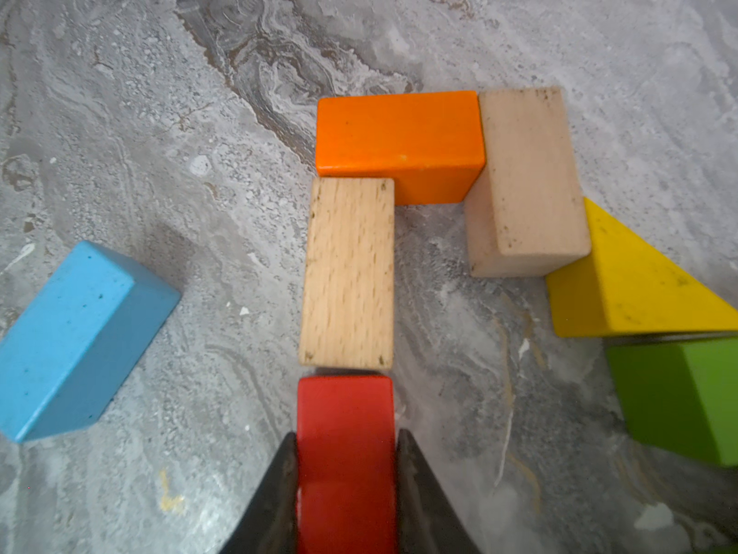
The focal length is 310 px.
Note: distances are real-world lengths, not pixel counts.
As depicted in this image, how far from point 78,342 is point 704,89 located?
26.9 cm

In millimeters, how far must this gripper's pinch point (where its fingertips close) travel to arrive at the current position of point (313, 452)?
15

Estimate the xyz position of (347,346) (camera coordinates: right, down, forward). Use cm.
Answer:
(-0.7, 2.0, 9.4)

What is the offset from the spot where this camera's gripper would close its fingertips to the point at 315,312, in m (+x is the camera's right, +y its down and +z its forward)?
(-0.011, -0.039, 0.000)

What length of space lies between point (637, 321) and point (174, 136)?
195 mm

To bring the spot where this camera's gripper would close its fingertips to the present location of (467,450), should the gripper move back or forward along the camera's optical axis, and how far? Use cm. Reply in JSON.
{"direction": "forward", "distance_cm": 1.8}

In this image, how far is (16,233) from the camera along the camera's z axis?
13.3 centimetres

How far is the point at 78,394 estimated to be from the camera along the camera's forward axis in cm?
9.9

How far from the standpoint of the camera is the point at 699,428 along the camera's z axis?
0.300ft

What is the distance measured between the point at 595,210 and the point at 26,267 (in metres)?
0.23

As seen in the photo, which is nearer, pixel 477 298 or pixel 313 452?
pixel 313 452

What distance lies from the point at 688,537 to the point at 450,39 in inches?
8.09

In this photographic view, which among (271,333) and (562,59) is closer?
(271,333)

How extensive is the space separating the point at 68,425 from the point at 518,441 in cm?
15.9

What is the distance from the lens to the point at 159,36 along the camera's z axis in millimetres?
160

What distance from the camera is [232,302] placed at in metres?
0.13

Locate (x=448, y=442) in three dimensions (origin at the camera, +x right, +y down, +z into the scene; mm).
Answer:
(28, 55, 114)

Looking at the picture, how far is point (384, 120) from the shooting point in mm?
112

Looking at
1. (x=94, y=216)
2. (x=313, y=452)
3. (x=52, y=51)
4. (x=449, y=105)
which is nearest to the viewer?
(x=313, y=452)

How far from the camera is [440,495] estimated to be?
0.229 ft

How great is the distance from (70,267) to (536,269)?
0.537 feet

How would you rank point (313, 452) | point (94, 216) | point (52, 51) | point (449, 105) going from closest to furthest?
point (313, 452)
point (449, 105)
point (94, 216)
point (52, 51)

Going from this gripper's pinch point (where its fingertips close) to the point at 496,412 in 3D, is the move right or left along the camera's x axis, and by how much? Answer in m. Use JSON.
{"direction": "right", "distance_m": 0.052}

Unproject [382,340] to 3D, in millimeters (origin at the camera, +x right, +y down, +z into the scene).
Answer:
(3, 18, 94)

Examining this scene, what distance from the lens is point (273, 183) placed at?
0.14 meters

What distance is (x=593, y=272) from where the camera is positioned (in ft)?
0.33

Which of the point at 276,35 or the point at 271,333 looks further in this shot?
the point at 276,35
